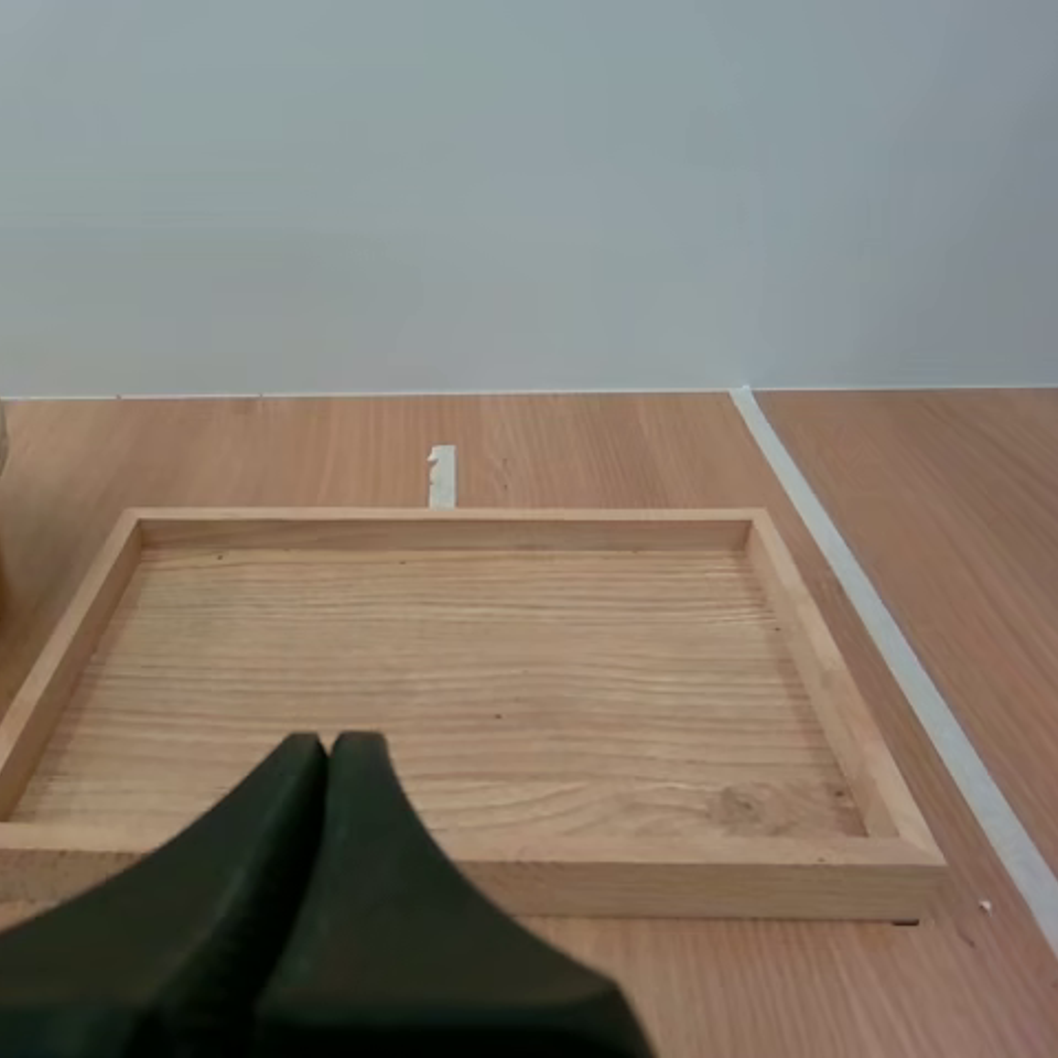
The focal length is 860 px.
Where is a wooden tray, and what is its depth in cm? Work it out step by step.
Pixel: (611, 695)
Endpoints: (11, 706), (868, 716)
Size in pixels = √((868 − 11)² + (716 − 706)²) = 857 px
Actual size ≈ 26.0 cm
Depth = focal length × actual size ÷ size in pixels = 860 × 26.0 ÷ 857 = 26.1 cm
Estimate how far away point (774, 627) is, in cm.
30.6
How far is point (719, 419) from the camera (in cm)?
45.1
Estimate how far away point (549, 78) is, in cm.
38.1
